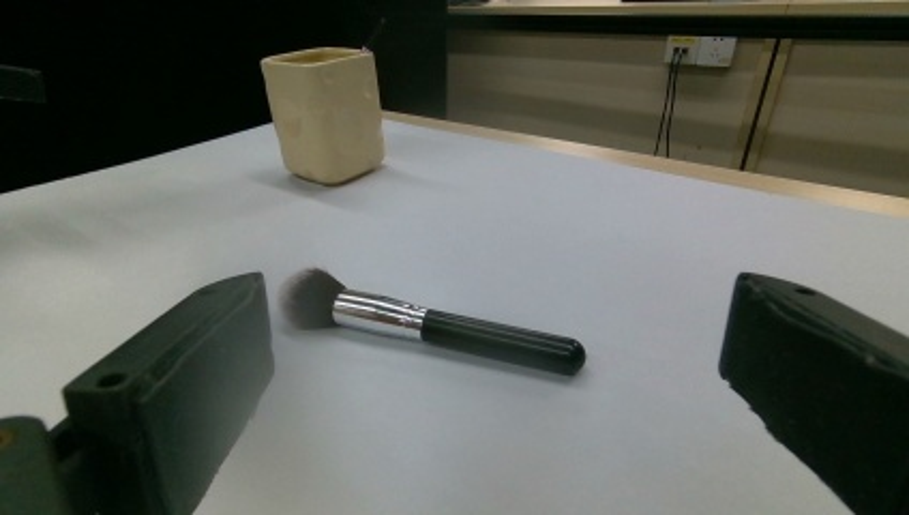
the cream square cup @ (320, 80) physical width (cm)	10
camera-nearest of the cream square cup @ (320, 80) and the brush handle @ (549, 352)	brush handle
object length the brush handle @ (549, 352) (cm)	8
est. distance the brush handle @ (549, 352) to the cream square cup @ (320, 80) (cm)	30
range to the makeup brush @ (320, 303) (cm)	25
